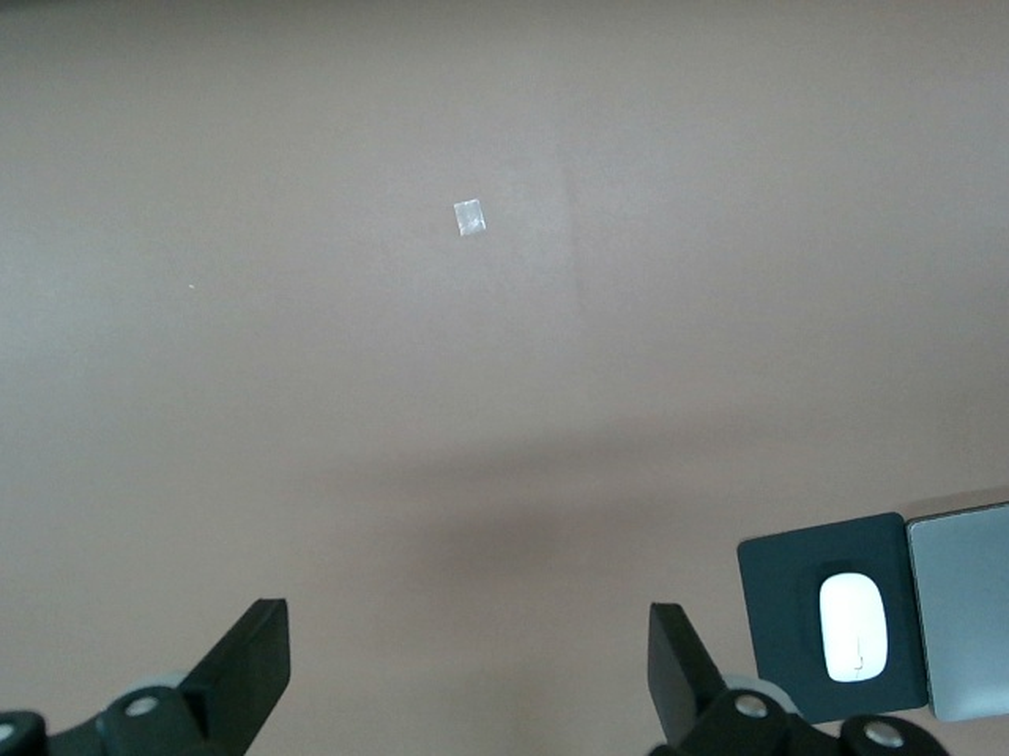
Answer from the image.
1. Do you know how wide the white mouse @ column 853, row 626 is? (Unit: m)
That'd be about 0.061 metres.
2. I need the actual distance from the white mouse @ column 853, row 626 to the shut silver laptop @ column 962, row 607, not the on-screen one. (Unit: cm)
Around 10.4 centimetres.
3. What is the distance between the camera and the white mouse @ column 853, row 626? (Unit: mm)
591 millimetres, roughly.
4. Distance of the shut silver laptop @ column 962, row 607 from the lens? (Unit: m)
Maybe 0.586 metres.
